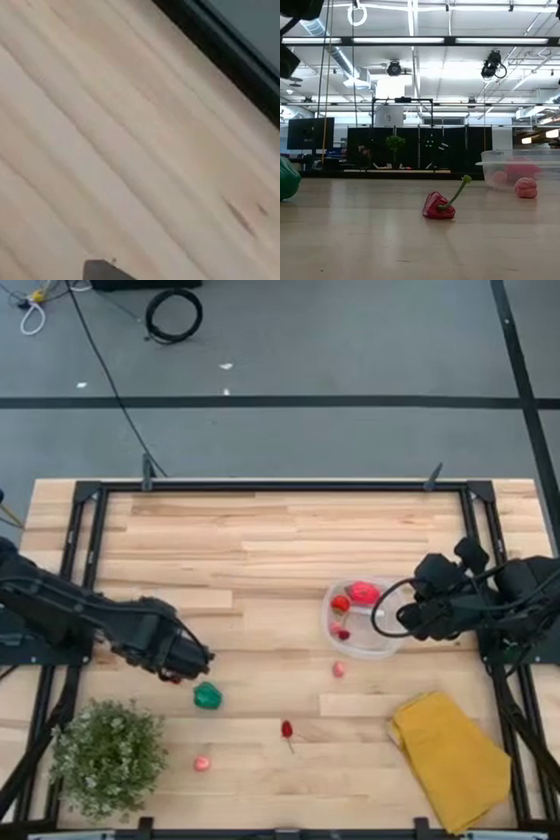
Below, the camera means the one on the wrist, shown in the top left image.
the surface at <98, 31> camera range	40.4 cm
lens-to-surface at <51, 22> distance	38.7 cm
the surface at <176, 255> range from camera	34.6 cm
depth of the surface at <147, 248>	33.8 cm
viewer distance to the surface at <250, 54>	43.7 cm
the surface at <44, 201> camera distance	31.9 cm
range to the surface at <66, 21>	39.5 cm
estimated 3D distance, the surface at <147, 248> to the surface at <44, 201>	6.9 cm
